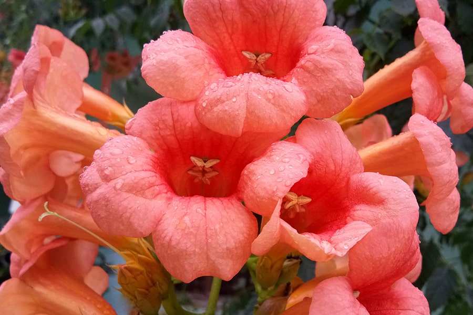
Judging by the image, how wide do you think the orange flower tube pointing right at (104, 107) is? Measure in inches.
Answer:
0.4
How long is the flower petal at (385, 231), as best you can tell? Measure in inches.
Answer:
1.3
I want to know how far the flower petal at (385, 231) is from the camera. Measure in inches.
Answer:
8.5
Range to the orange flower tube pointing right at (104, 107)? Measure in inches.
Answer:
11.8
